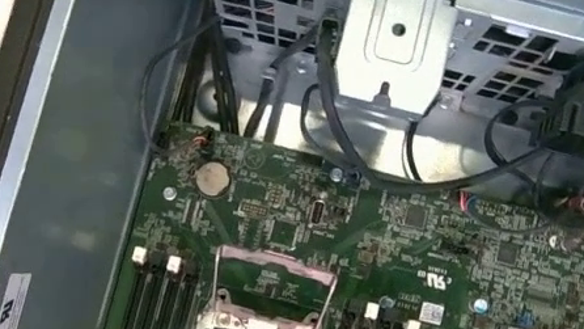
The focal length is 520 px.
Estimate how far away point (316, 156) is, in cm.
31.1
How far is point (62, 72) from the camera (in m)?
0.175
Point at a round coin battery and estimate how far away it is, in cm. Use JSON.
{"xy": [211, 177], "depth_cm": 30.8}
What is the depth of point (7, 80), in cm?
16.5
